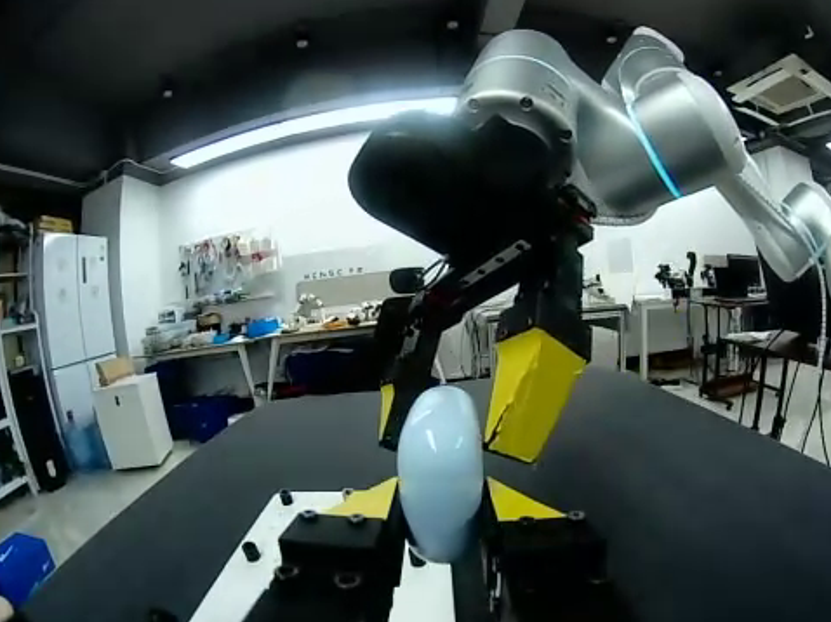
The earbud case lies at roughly 10 cm from the camera.
